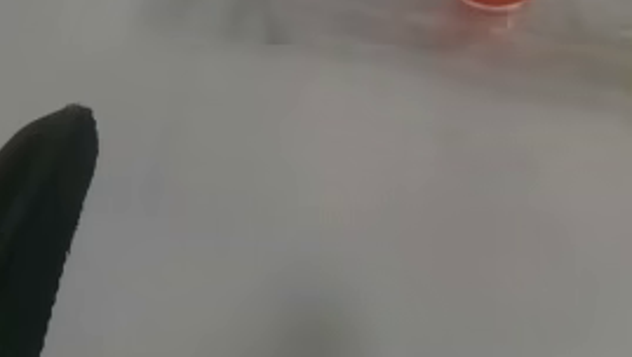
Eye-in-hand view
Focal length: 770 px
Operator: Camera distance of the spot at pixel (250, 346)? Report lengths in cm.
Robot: 21.5 cm
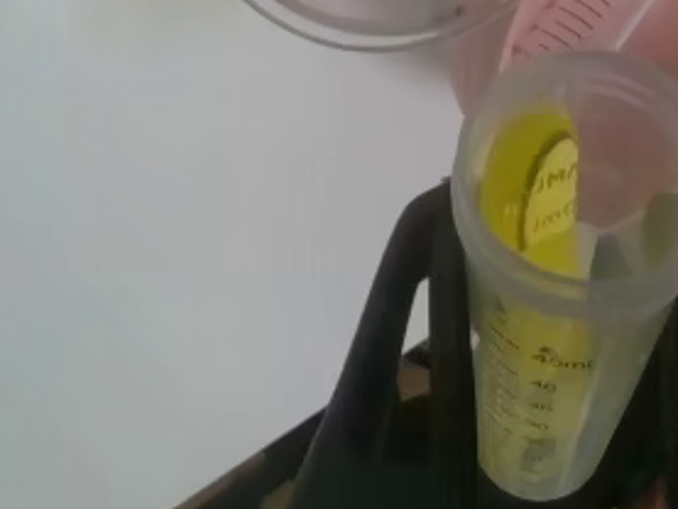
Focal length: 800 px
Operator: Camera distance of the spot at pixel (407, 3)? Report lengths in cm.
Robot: 26.4 cm
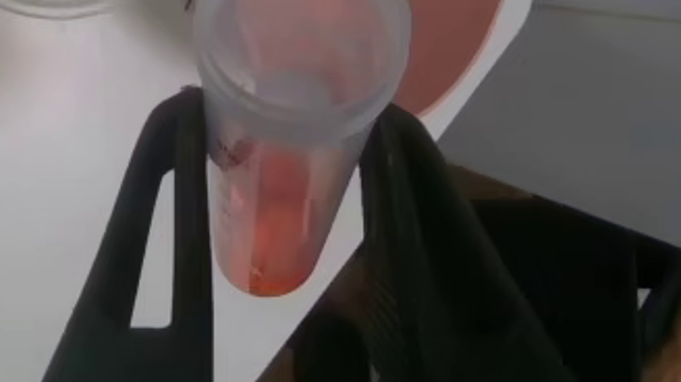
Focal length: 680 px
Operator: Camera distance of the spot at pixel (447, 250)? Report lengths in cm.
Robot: 9.4 cm
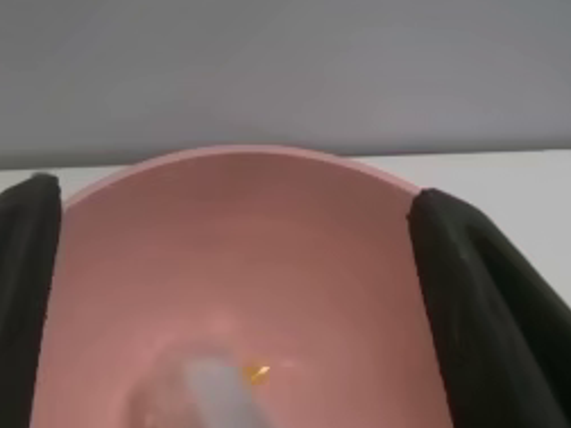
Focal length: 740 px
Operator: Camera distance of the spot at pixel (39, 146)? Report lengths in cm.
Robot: 28.5 cm
